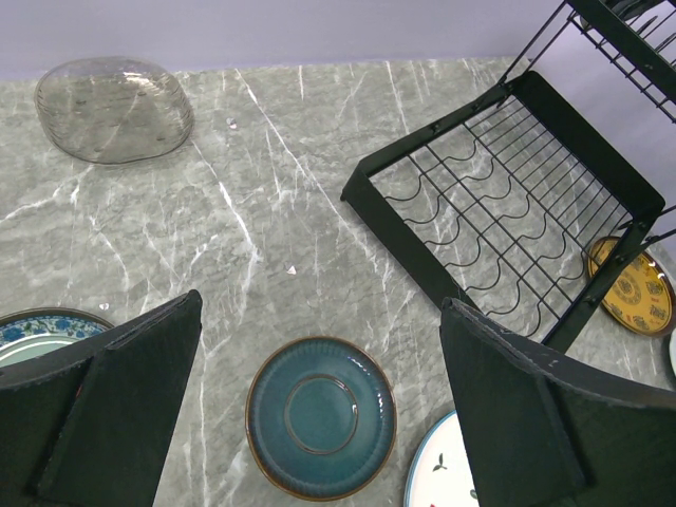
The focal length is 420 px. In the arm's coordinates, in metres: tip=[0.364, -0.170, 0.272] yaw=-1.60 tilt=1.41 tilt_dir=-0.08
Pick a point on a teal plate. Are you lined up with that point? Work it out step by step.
Teal plate: at (32, 333)
Going straight down, the gripper lands at: (239, 412)
Error right in the picture ≈ -0.174 m
Error up in the picture ≈ 0.047 m
Picture right, in the arm's axes = (cos(yaw), sin(yaw)) = (cos(-1.60), sin(-1.60)) = (-0.029, -1.000)
Picture up, in the arm's axes = (-sin(yaw), cos(yaw)) = (1.000, -0.029)
Move = error right × picture right + error up × picture up = -0.174 × (-0.029, -1.000) + 0.047 × (1.000, -0.029) = (0.052, 0.173) m
Target = tip + move = (0.364, -0.170) + (0.052, 0.173) = (0.416, 0.003) m
Distance to move = √(0.052² + 0.173²) = 0.181 m
Lined up (within 0.02 m)? 0.181 ≥ 0.02, so no
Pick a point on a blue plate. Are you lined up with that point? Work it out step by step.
Blue plate: at (320, 401)
Going straight down, the gripper lands at: (239, 412)
Error right in the picture ≈ 0.072 m
Error up in the picture ≈ 0.013 m
Picture right, in the arm's axes = (cos(yaw), sin(yaw)) = (cos(-1.60), sin(-1.60)) = (-0.029, -1.000)
Picture up, in the arm's axes = (-sin(yaw), cos(yaw)) = (1.000, -0.029)
Move = error right × picture right + error up × picture up = 0.072 × (-0.029, -1.000) + 0.013 × (1.000, -0.029) = (0.011, -0.072) m
Target = tip + move = (0.364, -0.170) + (0.011, -0.072) = (0.375, -0.242) m
Distance to move = √(0.011² + (-0.072)²) = 0.073 m
Lined up (within 0.02 m)? 0.073 ≥ 0.02, so no
